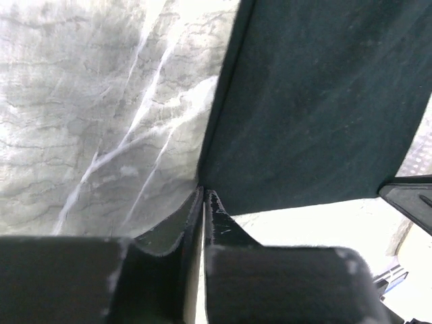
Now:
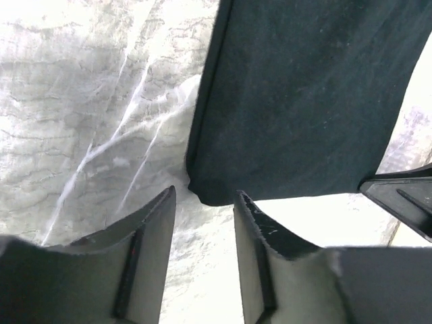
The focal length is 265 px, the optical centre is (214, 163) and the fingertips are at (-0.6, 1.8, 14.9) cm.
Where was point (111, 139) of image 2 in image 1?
[119, 146]
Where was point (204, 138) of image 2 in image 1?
[215, 145]
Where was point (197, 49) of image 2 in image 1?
[215, 47]
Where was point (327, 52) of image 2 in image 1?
[355, 51]
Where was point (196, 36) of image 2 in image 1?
[214, 33]
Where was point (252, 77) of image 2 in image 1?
[273, 80]
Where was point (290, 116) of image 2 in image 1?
[311, 120]
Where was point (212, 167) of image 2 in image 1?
[222, 175]
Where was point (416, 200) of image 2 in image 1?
out of view
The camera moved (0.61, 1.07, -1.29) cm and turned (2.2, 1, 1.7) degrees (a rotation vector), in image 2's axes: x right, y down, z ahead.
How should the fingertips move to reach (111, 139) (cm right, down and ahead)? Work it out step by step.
In image 1: (119, 146)
Lens distortion: small
Without the rotation = (119, 146) rotated by (-2.2, -1, -1.7) degrees = (114, 159)
Parallax in y = 159 − 139 = 20 px
Pixels from centre = 159 − 163 = -4 px
Depth = (focal length × move down − pixels from centre × move ahead) / parallax = (265 × 1.07 − (-4) × (-1.29)) / 20 = (283.55 − 5.16) / 20 = 278.39 / 20 = 13.9 cm
Right of the camera = (x − centre x) × depth / focal length = (111 − 214) × 13.9 / 265 = -5.4 cm
Down from the camera = (y − centre y) × depth / focal length = (139 − 163) × 13.9 / 265 = -1.3 cm
From the fingertips = (right, down, depth) − fingertips = (-5.4, -1.3, 13.9) − (-0.6, 1.8, 14.9) = (-4.8, -3.1, -1.0) cm
Between the fingers? no
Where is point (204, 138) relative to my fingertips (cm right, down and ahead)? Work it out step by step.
In image 1: (215, 145)
Lens distortion: small
Without the rotation = (215, 145) rotated by (-2.2, -1, -1.7) degrees = (210, 155)
Parallax in y = 155 − 138 = 17 px
Pixels from centre = 155 − 163 = -8 px
Depth = (focal length × move down − pixels from centre × move ahead) / parallax = (265 × 1.07 − (-8) × (-1.29)) / 17 = (283.55 − 10.32) / 17 = 273.23 / 17 = 16.1 cm
Right of the camera = (x − centre x) × depth / focal length = (204 − 214) × 16.1 / 265 = -0.6 cm
Down from the camera = (y − centre y) × depth / focal length = (138 − 163) × 16.1 / 265 = -1.5 cm
From the fingertips = (right, down, depth) − fingertips = (-0.6, -1.5, 16.1) − (-0.6, 1.8, 14.9) = (0.0, -3.3, 1.2) cm
Between the fingers? no
